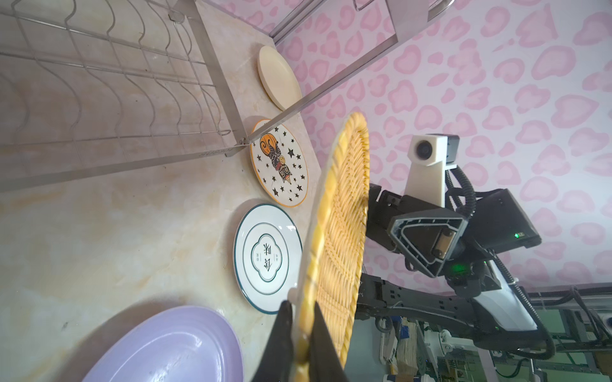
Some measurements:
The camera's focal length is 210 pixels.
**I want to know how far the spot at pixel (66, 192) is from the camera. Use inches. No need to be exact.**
9 in.

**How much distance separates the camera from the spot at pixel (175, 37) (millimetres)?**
405 mm.

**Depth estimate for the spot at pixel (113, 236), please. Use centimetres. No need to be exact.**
26 cm.

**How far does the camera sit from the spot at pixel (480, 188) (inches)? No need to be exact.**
25 in.

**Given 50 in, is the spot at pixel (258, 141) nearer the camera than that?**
Yep.

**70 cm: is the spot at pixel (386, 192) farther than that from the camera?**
Nope.

